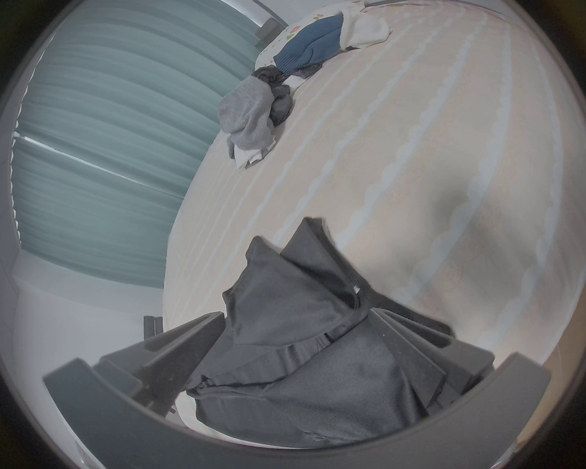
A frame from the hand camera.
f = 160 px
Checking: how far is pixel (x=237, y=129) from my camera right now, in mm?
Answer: roughly 287 millimetres
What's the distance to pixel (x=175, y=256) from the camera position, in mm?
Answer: roughly 765 millimetres
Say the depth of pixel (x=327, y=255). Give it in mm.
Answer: roughly 148 millimetres
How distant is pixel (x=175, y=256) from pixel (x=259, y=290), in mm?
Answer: roughly 835 millimetres
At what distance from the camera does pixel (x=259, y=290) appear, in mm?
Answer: roughly 206 millimetres
